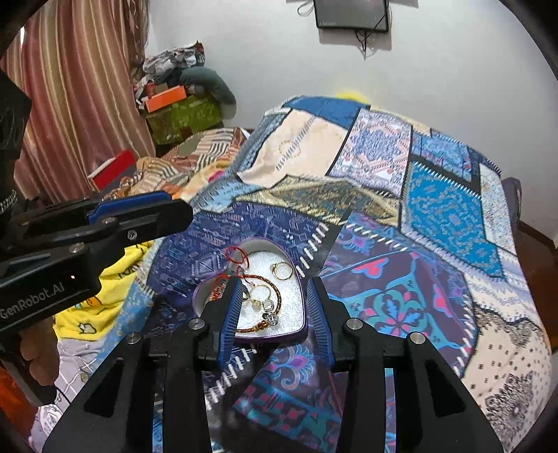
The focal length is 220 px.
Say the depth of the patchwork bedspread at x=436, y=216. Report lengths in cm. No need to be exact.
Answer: 34 centimeters
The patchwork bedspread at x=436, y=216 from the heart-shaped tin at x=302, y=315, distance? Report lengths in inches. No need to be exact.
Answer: 14 inches
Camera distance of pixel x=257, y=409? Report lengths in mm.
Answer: 134 millimeters
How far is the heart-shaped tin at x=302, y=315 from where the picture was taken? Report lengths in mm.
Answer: 165 millimeters
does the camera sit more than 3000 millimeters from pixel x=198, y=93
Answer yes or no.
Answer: No
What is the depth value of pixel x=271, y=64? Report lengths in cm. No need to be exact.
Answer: 111 centimeters
